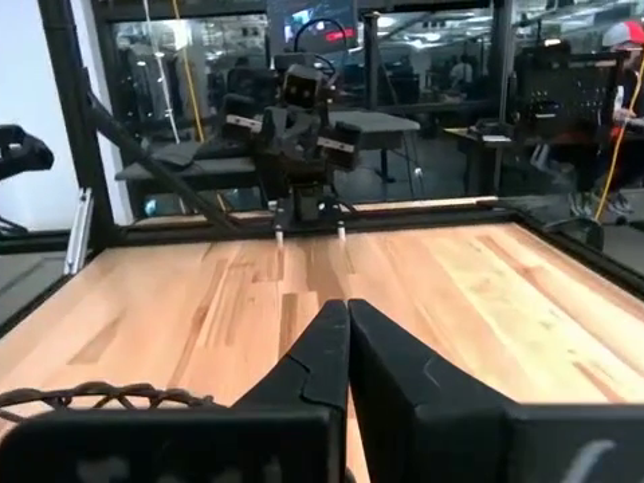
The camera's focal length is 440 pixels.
(1) Distance of the surface at 483,354 from camera < 100 cm?
1: No
2: Yes
Solution: 2
(2) Relative to the surface at 86,69, how far back does the surface at 145,52 sit?
1: 292.6 cm
2: 167.9 cm
Solution: 1
(3) The surface at 510,42 and the surface at 93,352: which one is nearer to the camera?
1: the surface at 93,352
2: the surface at 510,42
Solution: 1
(4) How much distance separates the camera from the surface at 408,365?
1: 32.1 cm
2: 7.0 cm
3: 15.0 cm
4: 68.7 cm
Solution: 2
(5) Guess how far the surface at 132,39 is from the lens.
1: 211.5 cm
2: 356.6 cm
Solution: 2
(6) The surface at 510,42 to the surface at 93,352, how far?
1: 411.2 cm
2: 2105.8 cm
3: 1221.7 cm
4: 708.7 cm
Solution: 1
